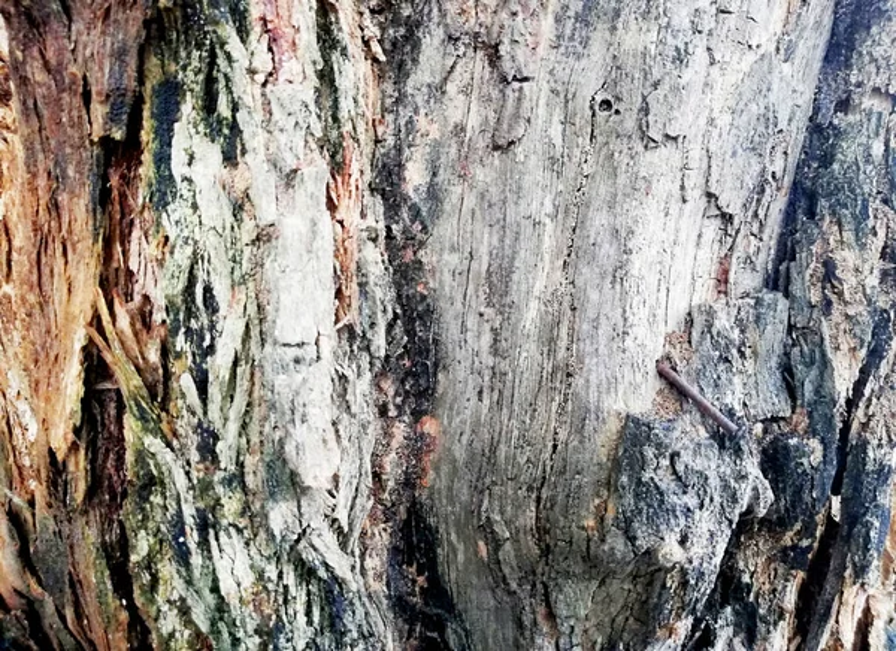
Operator: How far away from the viewer does the rusty nail sit? In mm, please. Reply in plain English.
Robot: 694 mm or so.
Operator: How far off is the spot at <181, 91> from whoever took this picture? In mm, please. Reply in plain English.
Robot: Depth: 648 mm.
Operator: Range to the spot at <856, 209>? In mm, please. Reply in plain English.
Robot: That's 744 mm.
Operator: i need the depth for the spot at <421, 450>
In mm, please. Reply in plain English.
Robot: The spot at <421, 450> sits about 716 mm away.
Operator: Could you estimate how far the spot at <669, 406> is from the camera? In mm, please. Reply in plain English.
Robot: Close to 698 mm.
Operator: I want to know how far the spot at <856, 209> is from the rusty nail at <695, 397>. In mm, please. Reply in plain English.
Robot: Roughly 154 mm.
